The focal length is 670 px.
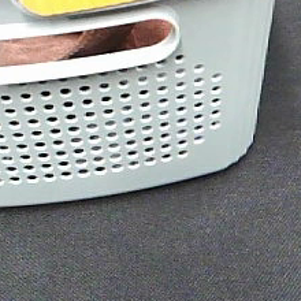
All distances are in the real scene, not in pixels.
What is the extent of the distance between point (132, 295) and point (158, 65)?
137 mm

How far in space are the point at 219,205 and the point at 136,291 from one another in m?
0.078

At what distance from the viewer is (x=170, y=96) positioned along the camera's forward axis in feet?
1.205

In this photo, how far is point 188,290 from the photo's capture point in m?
0.392

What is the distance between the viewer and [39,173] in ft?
1.319

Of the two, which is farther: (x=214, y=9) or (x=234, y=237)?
(x=234, y=237)

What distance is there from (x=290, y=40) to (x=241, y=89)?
16.1 cm

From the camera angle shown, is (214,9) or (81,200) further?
(81,200)

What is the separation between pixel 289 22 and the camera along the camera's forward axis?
1.766 ft

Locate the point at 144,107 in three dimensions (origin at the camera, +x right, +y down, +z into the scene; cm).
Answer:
(-0.3, -2.4, 37.0)

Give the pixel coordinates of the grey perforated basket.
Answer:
[78, 112]

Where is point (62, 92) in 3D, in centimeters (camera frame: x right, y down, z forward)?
(-4.6, -3.0, 35.3)

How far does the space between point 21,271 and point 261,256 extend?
0.473ft

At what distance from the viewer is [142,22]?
35.1cm

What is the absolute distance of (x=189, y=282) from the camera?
0.396 metres

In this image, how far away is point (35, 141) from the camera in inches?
14.92

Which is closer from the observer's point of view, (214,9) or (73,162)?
(214,9)

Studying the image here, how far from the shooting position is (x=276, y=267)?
399mm
